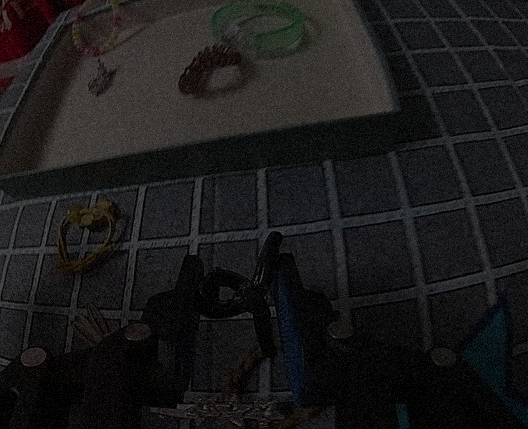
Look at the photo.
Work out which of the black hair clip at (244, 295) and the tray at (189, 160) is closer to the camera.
black hair clip
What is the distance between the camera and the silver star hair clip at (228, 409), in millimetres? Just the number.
146
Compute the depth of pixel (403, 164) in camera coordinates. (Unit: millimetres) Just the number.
191
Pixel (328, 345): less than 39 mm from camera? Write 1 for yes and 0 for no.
0
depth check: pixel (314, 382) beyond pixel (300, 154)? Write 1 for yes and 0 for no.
0
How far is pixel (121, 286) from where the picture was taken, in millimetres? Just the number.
188
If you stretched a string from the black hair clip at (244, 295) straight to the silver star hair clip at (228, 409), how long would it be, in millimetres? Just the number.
71
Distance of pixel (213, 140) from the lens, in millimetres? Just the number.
178
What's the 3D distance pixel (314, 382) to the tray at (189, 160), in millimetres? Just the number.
154
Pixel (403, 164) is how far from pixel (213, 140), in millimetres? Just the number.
109
